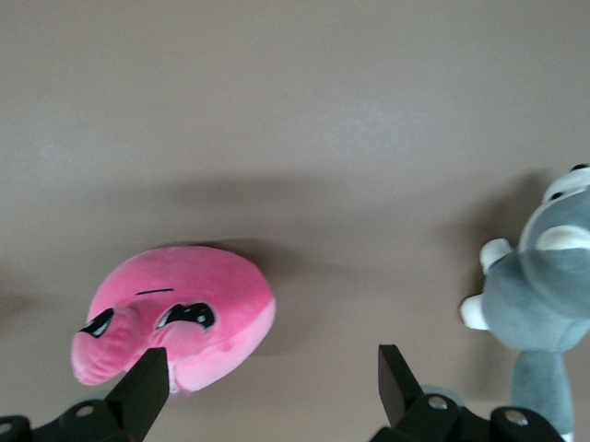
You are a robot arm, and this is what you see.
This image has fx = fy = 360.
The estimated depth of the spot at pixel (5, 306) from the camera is 471 millimetres.
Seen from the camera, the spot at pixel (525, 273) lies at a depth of 332 millimetres.
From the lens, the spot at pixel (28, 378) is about 489 millimetres away.
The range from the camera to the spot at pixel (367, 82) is 395 millimetres.
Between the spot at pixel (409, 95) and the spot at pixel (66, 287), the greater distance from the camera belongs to the spot at pixel (66, 287).
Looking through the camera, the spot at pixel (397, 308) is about 441 millimetres away.
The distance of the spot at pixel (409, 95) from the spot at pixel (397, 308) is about 253 millimetres.
